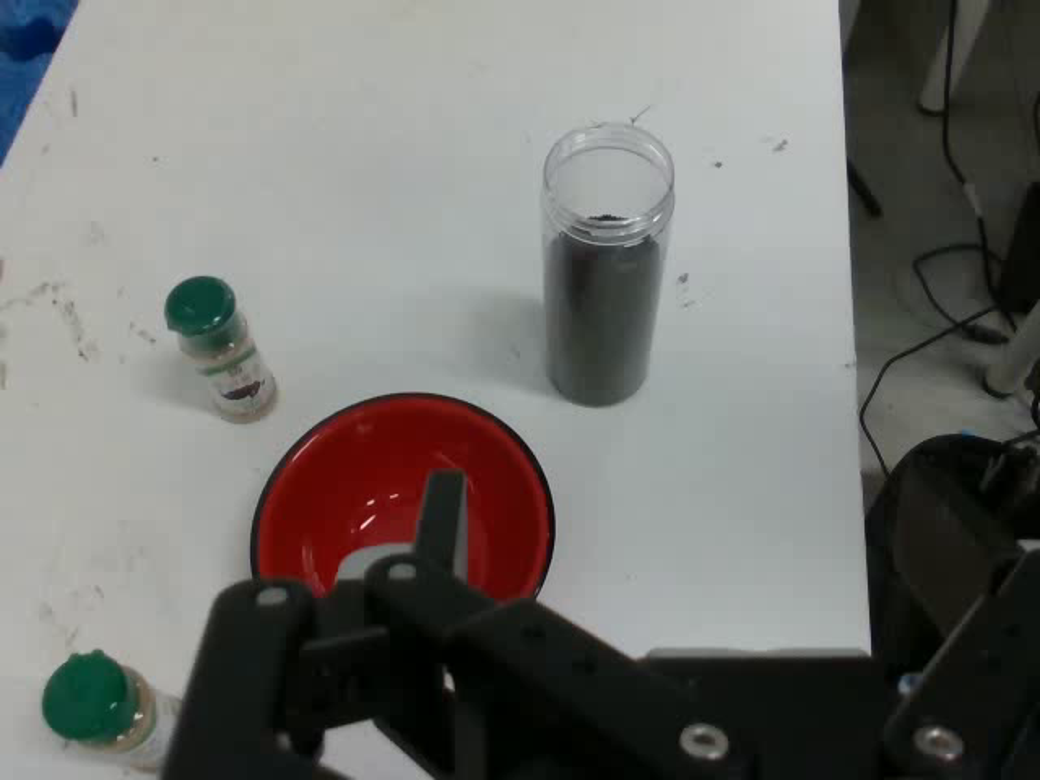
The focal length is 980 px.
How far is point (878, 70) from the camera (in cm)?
142.8
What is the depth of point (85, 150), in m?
0.713
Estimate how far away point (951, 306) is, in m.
1.244
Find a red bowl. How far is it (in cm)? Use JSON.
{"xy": [342, 494], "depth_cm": 54.6}
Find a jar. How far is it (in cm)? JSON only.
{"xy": [608, 177], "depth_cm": 46.9}
